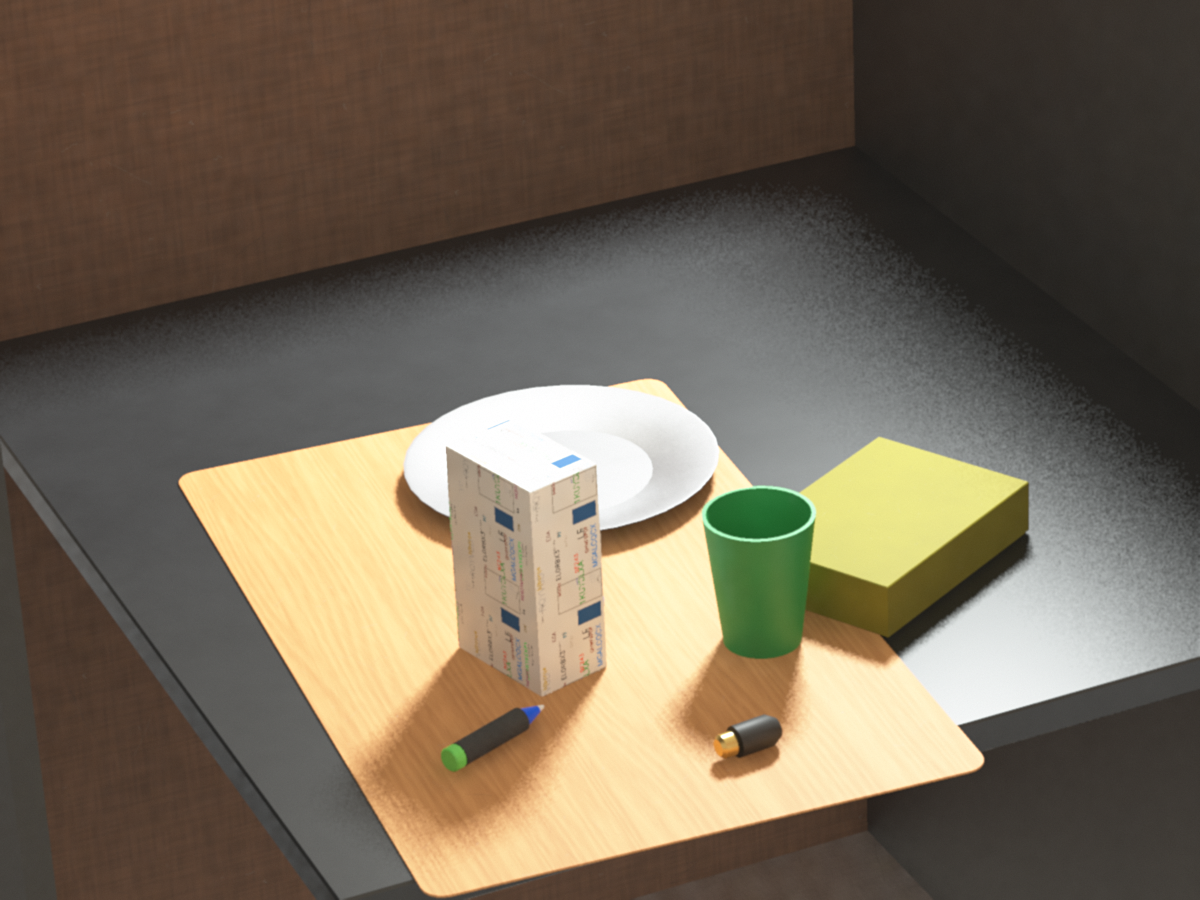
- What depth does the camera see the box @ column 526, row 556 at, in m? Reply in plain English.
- Depth: 3.06 m.
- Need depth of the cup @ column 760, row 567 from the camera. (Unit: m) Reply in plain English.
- It's 3.10 m away.
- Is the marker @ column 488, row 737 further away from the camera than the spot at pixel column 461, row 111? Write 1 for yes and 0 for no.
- 0
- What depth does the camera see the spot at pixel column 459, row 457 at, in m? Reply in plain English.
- It's roughly 3.09 m from the lens.
